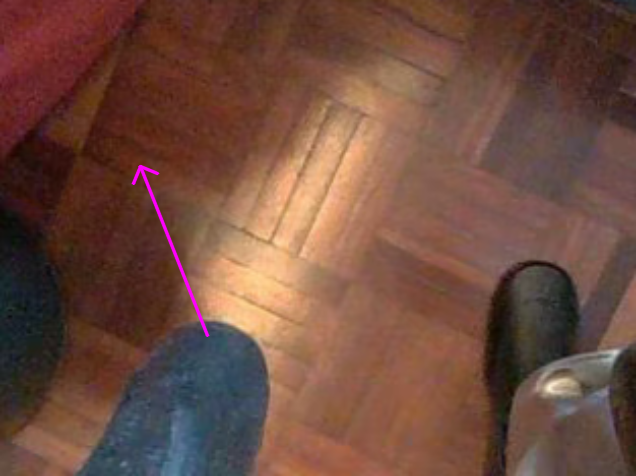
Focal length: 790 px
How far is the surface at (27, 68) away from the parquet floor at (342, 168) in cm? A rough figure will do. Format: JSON {"value_cm": 24}
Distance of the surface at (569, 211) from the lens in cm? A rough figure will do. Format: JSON {"value_cm": 61}
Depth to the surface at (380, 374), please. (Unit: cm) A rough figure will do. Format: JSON {"value_cm": 63}
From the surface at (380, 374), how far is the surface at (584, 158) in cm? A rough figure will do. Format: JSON {"value_cm": 24}
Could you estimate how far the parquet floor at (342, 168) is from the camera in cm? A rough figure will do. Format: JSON {"value_cm": 63}
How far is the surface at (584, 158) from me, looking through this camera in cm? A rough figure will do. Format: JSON {"value_cm": 61}
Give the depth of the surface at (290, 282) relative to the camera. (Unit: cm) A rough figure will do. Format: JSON {"value_cm": 64}
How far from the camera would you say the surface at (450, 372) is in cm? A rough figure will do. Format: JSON {"value_cm": 62}
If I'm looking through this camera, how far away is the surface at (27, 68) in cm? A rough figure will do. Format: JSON {"value_cm": 58}
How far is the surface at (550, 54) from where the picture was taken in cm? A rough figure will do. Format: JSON {"value_cm": 61}
